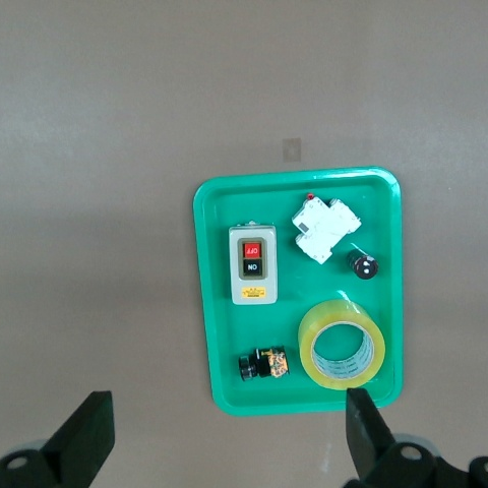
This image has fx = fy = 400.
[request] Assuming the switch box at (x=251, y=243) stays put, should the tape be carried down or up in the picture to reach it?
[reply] up
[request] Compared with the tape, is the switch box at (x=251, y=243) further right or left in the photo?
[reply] left
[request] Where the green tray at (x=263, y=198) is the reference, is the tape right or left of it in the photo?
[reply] right
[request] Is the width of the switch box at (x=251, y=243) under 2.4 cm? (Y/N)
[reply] N
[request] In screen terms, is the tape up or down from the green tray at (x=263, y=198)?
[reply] down
